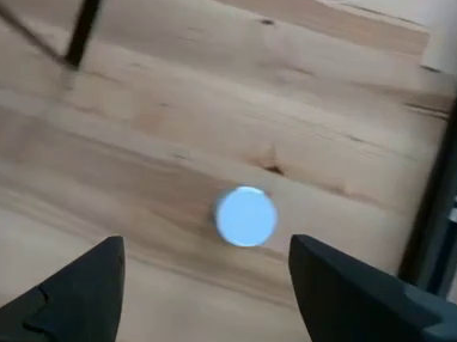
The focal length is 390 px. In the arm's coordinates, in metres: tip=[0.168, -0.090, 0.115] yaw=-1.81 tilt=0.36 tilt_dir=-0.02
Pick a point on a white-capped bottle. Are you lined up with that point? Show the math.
White-capped bottle: pixel (247, 218)
Where the gripper would land: (212, 224)
Gap right in the picture ~ 0.016 m
Gap up in the picture ~ 0.002 m
Picture right, in the arm's axes = (cos(yaw), sin(yaw)) = (cos(-1.81), sin(-1.81)) = (-0.237, -0.972)
Picture up, in the arm's axes = (-sin(yaw), cos(yaw)) = (0.972, -0.237)
Move = gap right * picture right + gap up * picture up = 0.016 * (-0.237, -0.972) + 0.002 * (0.972, -0.237) = (-0.002, -0.016) m
New position = tip + move = (0.168, -0.090) + (-0.002, -0.016) = (0.166, -0.106) m
Distance to move = sqrt((-0.002)**2 + (-0.016)**2) = 0.016 m
Lined up (within 0.02 m)? 0.016 < 0.02, so yes
